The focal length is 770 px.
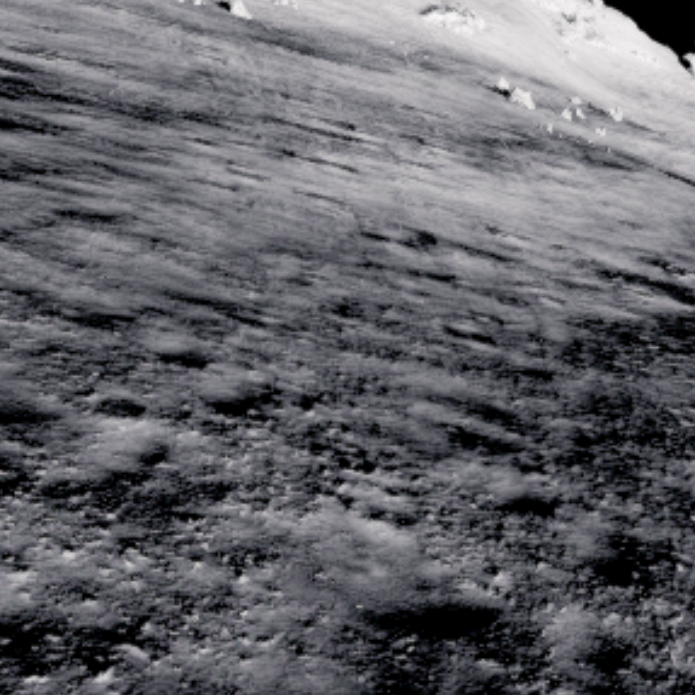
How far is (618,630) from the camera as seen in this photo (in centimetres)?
705

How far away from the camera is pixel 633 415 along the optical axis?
39.1 feet

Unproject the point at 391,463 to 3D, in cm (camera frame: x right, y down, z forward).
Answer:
(47, 113, 839)

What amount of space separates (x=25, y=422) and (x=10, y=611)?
2206 mm

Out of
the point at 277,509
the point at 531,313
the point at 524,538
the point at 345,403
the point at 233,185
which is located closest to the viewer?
the point at 277,509

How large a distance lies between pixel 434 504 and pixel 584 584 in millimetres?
1524

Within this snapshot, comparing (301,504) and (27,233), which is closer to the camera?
(301,504)

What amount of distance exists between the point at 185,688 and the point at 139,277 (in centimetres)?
676

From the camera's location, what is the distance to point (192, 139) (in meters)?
19.9

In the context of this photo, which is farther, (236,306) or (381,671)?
(236,306)

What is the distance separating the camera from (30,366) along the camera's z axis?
7895 millimetres

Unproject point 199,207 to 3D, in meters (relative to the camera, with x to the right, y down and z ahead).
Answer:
(-2.83, -2.77, 14.79)

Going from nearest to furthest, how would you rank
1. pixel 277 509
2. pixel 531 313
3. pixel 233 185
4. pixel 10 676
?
pixel 10 676
pixel 277 509
pixel 531 313
pixel 233 185

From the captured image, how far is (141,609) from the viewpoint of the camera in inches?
219

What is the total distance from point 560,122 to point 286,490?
2286 inches

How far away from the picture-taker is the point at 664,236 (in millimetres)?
28870

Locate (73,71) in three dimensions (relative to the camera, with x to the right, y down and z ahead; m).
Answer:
(-8.54, -8.68, 23.40)

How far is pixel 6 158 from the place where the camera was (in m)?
13.7

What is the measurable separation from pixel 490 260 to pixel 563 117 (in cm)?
5083

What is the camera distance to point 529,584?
726 cm

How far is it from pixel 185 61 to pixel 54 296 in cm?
2447

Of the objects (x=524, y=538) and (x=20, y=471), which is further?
(x=524, y=538)

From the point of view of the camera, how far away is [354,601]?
6.34 metres
